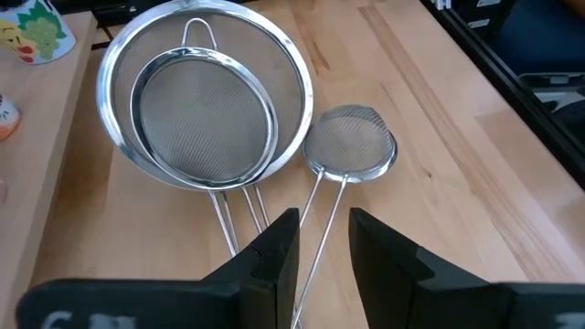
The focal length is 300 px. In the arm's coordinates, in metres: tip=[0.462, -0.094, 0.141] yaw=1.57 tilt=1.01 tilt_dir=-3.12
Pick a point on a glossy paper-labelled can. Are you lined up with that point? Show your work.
Glossy paper-labelled can: at (35, 32)
Spot straight below the gripper: (318, 307)
Error right in the image ≈ -0.272 m
Error up in the image ≈ 0.236 m
Image right, in the arm's axes = (cos(yaw), sin(yaw)) = (cos(1.57), sin(1.57)) = (0.001, 1.000)
Image up, in the arm's axes = (-sin(yaw), cos(yaw)) = (-1.000, 0.001)
Move = error right × image right + error up × image up = -0.272 × (0.001, 1.000) + 0.236 × (-1.000, 0.001) = (-0.236, -0.272) m
Target = tip + move = (0.462, -0.094) + (-0.236, -0.272) = (0.226, -0.366) m
Distance to move = √((-0.236)² + (-0.272)²) = 0.360 m
Lined up (within 0.02 m)? 0.360 ≥ 0.02, so no
